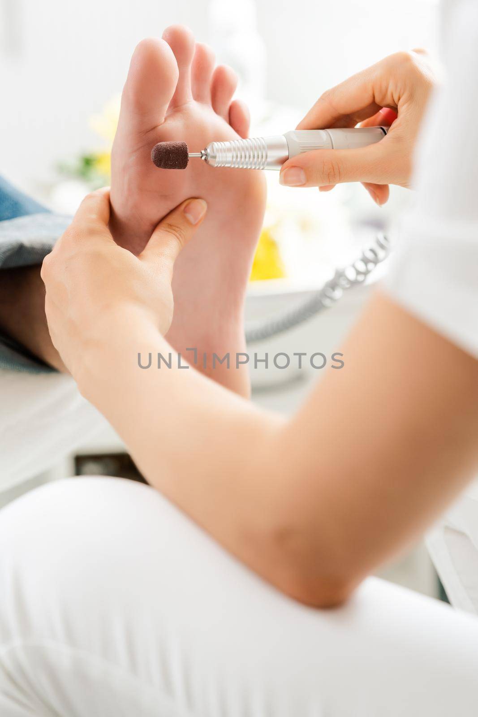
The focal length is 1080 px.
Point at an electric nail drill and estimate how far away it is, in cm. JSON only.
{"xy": [265, 149], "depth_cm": 66.6}
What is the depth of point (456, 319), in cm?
45.1
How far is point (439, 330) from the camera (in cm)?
45.8
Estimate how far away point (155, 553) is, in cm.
55.5
